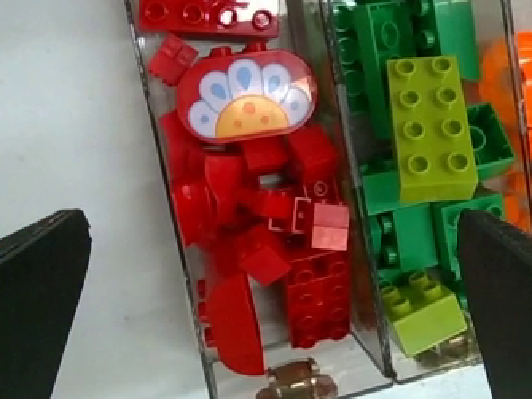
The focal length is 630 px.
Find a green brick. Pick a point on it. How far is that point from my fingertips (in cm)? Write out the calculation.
Where the fingertips would meet: at (268, 223), depth ≈ 14.9 cm
Green brick: at (432, 137), depth ≈ 26.6 cm
Forward = object depth − fingertip depth = 26.6 − 14.9 = 11.7 cm
Right of the fingertips ≈ 6.5 cm
Down from the fingertips ≈ -2.4 cm
Straight-line distance = √(forward² + right² + down²) = √(11.7² + 6.5² + (-2.4)²) = 13.6 cm
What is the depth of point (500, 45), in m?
0.282
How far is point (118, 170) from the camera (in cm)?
30.4
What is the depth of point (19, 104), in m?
0.292
